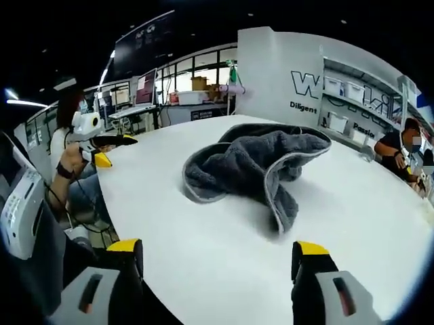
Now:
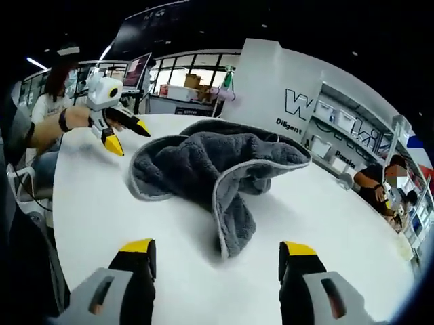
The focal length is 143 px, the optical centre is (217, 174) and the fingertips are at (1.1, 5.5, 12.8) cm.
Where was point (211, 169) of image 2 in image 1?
[256, 167]
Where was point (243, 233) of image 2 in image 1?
[290, 213]
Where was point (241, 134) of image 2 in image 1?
[271, 133]
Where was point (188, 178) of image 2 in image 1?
[237, 178]
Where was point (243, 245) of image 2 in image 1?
[292, 221]
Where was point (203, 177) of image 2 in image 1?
[250, 175]
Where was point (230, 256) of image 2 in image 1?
[285, 231]
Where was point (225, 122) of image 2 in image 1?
[254, 124]
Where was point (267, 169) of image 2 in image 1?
[298, 159]
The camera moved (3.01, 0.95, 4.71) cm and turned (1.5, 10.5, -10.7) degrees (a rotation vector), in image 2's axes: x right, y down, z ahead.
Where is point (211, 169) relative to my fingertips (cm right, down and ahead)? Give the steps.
Same point in image 1: (256, 167)
Lens distortion: small
With the camera's turn undone = (256, 167) rotated by (-1.5, -10.5, 10.7) degrees = (229, 176)
Shift in x = 229 - 211 = 18 px
Pixels from centre = 229 - 217 = 12 px
Depth = (focal length * move right - pixels from centre * move ahead) / shift = (143 * 3.01 - 12 * 4.71) / 18 = (430.43 - 56.52) / 18 = 373.91 / 18 = 20.8 cm
Right of the camera = (x - centre x) * depth / focal length = (211 - 217) * 20.8 / 143 = -0.9 cm
Down from the camera = (y - centre y) * depth / focal length = (169 - 174) * 20.8 / 143 = -0.7 cm
From the fingertips = (right, down, depth) - fingertips = (-0.9, -0.7, 20.8) - (1.1, 5.5, 12.8) = (-2.0, -6.2, 8.0) cm
Between the fingers? no
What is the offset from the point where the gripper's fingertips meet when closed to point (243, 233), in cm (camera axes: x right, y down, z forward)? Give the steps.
Same point in image 1: (290, 213)
Lens distortion: too large to triangulate
Depth by eye ~ 16.2 cm
Right of the camera ~ 3.1 cm
Down from the camera ~ 7.2 cm
From the fingertips = (right, down, depth) - fingertips = (3.1, 7.2, 16.2) - (1.1, 5.5, 12.8) = (2.0, 1.7, 3.4) cm
Between the fingers? no
